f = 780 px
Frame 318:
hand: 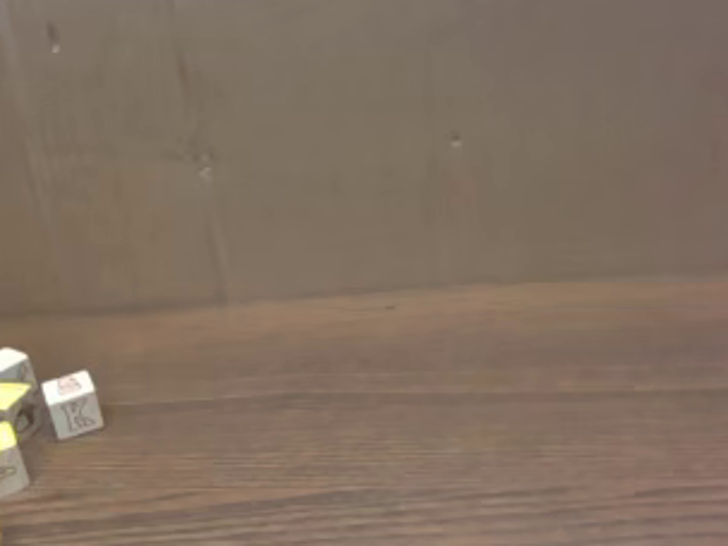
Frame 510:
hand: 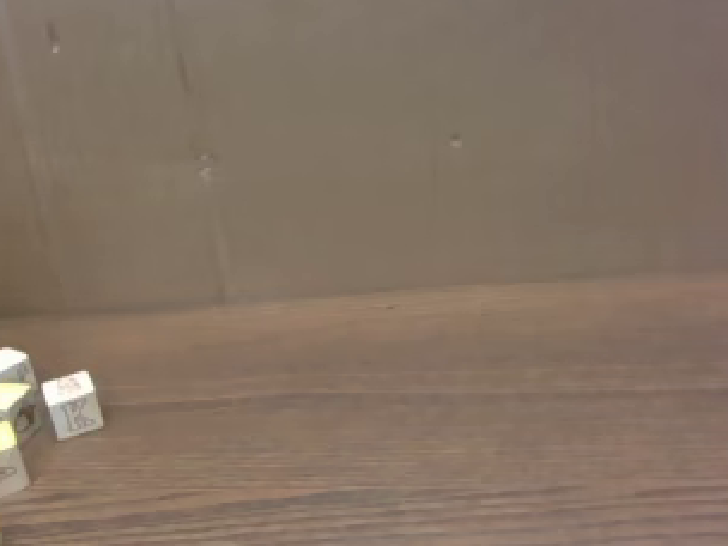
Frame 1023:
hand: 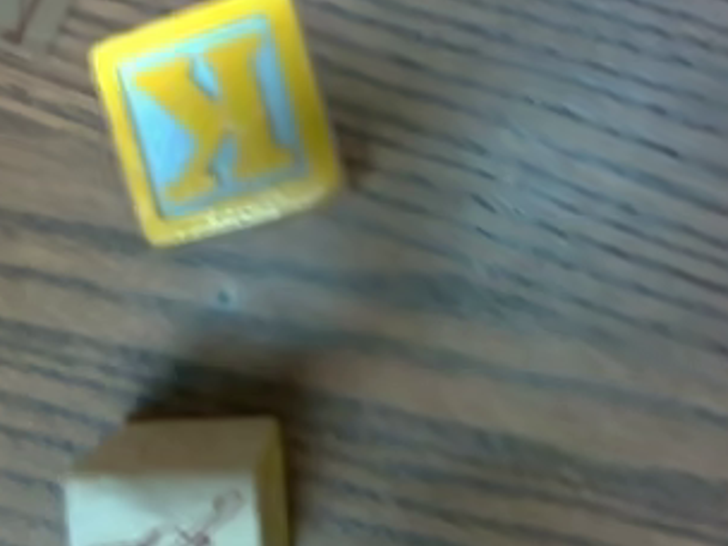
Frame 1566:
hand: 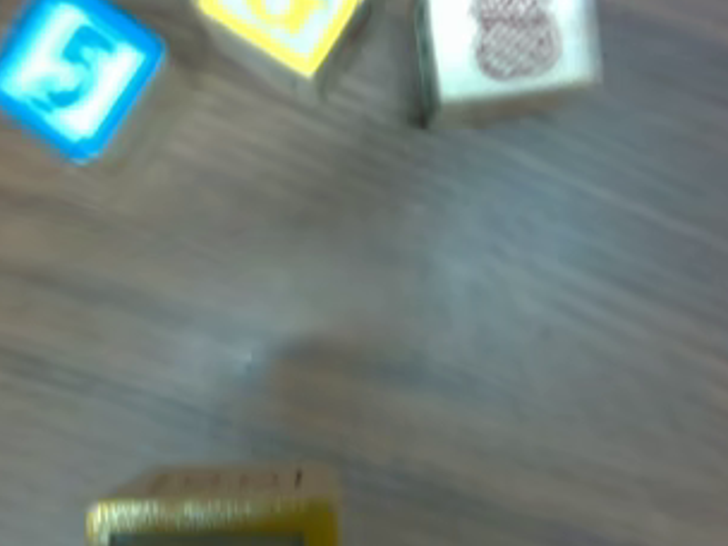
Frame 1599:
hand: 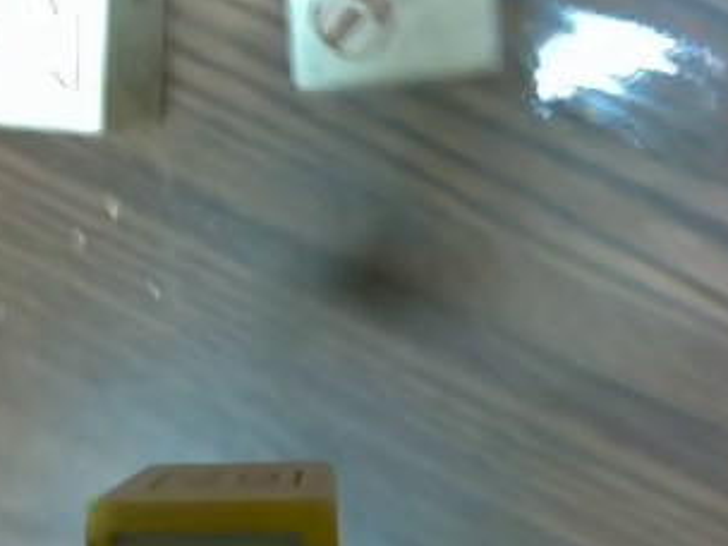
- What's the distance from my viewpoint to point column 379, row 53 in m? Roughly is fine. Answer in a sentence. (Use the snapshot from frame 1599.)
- Point column 379, row 53 sits about 0.12 m away.
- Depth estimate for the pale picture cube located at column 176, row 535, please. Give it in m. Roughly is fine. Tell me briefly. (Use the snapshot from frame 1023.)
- 0.11 m or so.
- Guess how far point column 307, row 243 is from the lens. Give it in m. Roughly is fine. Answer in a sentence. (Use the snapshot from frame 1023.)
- I'd estimate 0.14 m.
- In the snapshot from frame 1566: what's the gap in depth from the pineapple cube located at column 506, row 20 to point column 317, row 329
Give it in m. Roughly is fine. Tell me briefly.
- 0.03 m.
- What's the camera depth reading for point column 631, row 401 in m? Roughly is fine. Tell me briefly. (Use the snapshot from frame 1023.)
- Roughly 0.14 m from the viewpoint.
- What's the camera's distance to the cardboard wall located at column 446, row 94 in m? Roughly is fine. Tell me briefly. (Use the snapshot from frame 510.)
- Roughly 0.58 m from the viewpoint.
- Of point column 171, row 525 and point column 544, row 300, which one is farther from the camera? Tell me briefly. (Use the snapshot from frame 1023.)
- Looks like point column 544, row 300.
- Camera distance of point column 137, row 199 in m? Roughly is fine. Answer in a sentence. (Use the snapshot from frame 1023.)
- It's about 0.11 m away.
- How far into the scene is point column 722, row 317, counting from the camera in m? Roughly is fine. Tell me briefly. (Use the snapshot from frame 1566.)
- Looks like 0.19 m.
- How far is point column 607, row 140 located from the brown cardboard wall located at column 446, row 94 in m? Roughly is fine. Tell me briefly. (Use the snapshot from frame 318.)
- Around 0.12 m, point to point.
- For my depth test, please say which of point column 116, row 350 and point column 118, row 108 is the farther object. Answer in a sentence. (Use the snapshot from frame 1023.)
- Point column 116, row 350 is farther.
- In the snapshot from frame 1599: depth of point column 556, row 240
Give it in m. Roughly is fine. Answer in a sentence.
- Point column 556, row 240 sits about 0.16 m away.
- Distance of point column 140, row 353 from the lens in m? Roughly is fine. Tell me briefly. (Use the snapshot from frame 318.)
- Roughly 0.58 m.
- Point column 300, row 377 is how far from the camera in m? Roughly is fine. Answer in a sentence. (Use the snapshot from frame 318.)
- The camera is 0.52 m from point column 300, row 377.
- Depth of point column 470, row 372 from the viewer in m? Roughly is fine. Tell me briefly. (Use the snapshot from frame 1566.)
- 0.19 m or so.
